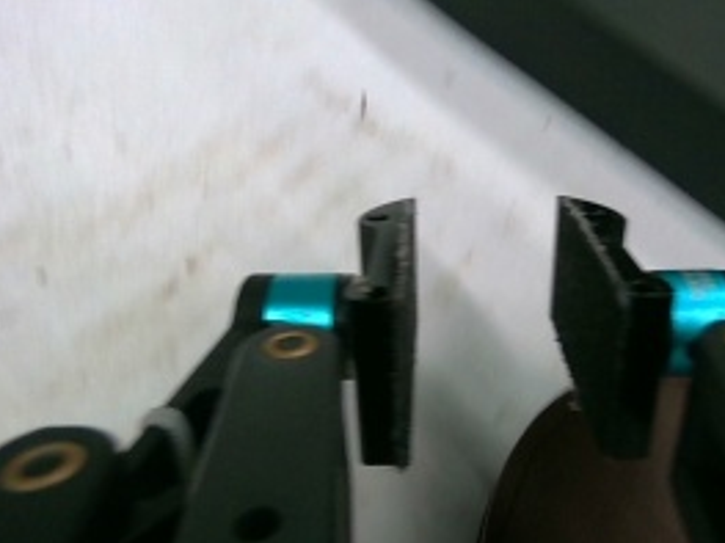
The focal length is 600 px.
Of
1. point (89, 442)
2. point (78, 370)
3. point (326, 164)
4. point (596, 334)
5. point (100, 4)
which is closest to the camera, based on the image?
point (89, 442)

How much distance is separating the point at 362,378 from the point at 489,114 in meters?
0.098

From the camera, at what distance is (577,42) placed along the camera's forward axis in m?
0.143

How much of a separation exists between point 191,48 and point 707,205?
13.9 centimetres

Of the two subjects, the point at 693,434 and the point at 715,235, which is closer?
the point at 693,434

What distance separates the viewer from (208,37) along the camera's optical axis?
16.7cm

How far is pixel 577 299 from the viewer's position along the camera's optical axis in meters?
0.094

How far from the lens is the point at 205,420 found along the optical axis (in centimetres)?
7.6

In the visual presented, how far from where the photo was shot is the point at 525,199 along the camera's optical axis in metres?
0.142

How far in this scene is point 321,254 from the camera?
0.137m

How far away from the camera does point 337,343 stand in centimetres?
7.6

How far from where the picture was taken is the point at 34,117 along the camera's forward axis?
0.155 m

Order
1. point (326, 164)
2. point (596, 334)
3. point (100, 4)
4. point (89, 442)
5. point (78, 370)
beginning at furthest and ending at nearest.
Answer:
point (100, 4), point (326, 164), point (78, 370), point (596, 334), point (89, 442)

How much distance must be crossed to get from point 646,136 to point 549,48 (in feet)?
0.110

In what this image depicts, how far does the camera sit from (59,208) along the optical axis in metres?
0.143

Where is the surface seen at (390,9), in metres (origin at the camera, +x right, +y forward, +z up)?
(0.008, 0.173, 0.075)

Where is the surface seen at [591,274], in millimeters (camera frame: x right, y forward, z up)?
(35, 87, 0)

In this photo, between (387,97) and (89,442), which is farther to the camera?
(387,97)

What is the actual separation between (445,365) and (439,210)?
0.039 metres

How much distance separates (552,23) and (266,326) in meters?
0.110

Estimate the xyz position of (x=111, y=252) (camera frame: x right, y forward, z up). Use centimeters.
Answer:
(-5.4, 13.8, 0.4)

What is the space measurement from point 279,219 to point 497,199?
52 millimetres

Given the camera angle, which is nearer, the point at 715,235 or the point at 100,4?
the point at 715,235
